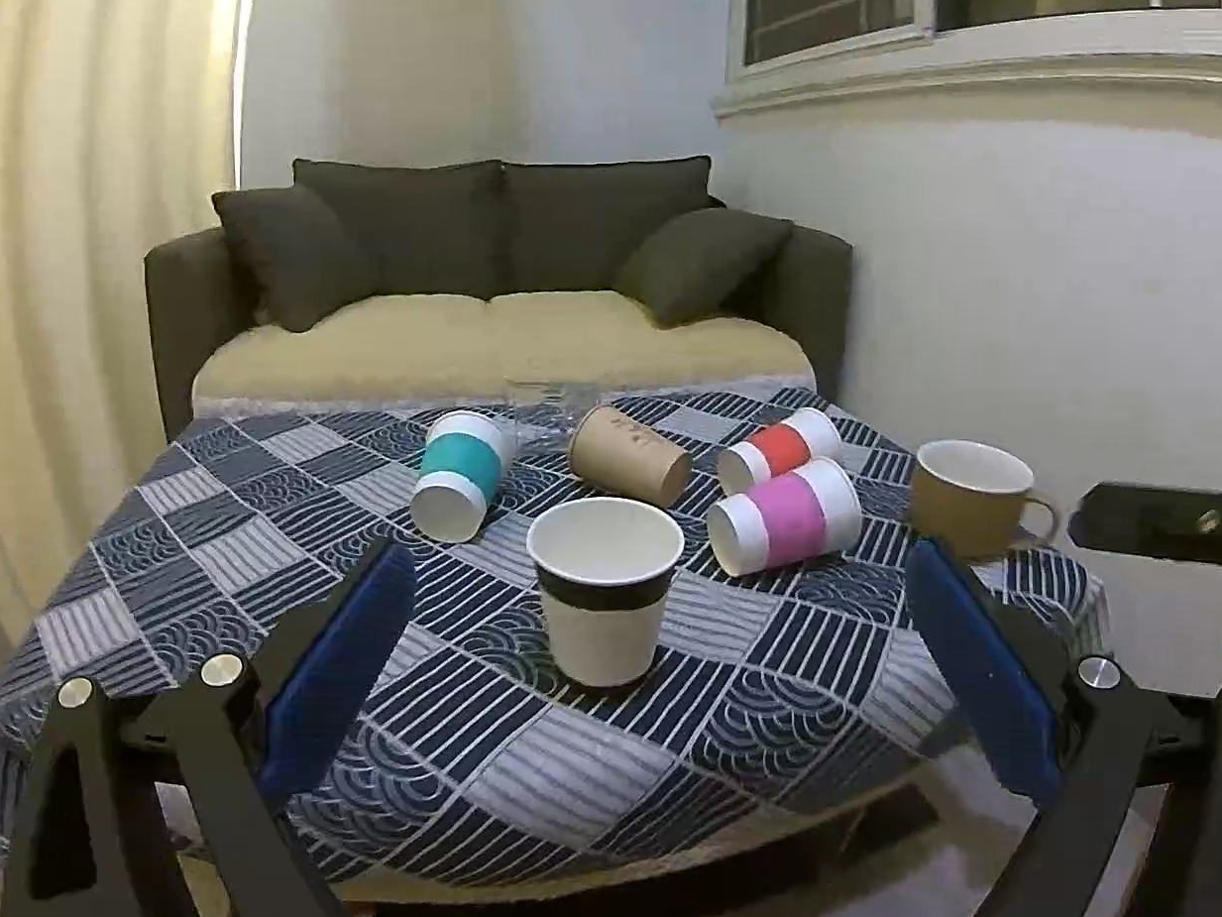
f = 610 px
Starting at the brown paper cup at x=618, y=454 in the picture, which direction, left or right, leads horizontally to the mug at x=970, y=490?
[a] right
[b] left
a
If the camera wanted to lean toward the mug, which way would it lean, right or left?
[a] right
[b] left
a
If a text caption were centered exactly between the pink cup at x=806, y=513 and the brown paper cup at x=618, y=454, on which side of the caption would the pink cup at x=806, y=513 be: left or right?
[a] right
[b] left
a
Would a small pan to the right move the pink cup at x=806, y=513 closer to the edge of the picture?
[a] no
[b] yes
a
